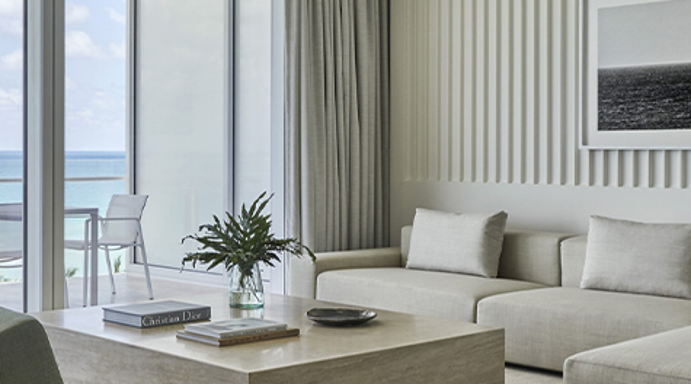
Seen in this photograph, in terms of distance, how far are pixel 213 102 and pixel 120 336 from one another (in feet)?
8.72

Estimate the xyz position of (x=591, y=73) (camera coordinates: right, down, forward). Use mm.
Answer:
(1309, -628, 6018)

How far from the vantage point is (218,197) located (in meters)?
6.56

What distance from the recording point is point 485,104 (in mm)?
6594

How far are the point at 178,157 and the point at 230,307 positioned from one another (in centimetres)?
193

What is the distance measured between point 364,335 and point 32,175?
7.42 feet

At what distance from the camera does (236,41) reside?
6.58 meters

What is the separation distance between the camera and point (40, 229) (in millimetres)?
5537

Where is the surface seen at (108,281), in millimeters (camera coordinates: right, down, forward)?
(-1281, 482, 5907)

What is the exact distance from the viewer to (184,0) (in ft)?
20.6

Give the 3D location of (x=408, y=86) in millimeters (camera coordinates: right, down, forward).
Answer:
(392, -661, 7061)

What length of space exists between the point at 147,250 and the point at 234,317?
180cm

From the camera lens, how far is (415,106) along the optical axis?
7.03 metres

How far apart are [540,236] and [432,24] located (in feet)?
5.41

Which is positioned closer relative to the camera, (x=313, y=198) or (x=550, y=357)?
(x=550, y=357)

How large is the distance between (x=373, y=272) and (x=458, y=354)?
1981 millimetres

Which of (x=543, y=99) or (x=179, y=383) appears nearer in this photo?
(x=179, y=383)

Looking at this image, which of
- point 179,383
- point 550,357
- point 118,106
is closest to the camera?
point 179,383

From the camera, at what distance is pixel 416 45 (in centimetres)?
700

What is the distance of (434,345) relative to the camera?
13.2ft

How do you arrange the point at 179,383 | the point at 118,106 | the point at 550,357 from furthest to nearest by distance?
the point at 118,106
the point at 550,357
the point at 179,383

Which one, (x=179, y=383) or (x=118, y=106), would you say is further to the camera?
(x=118, y=106)

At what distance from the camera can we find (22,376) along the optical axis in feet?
6.72
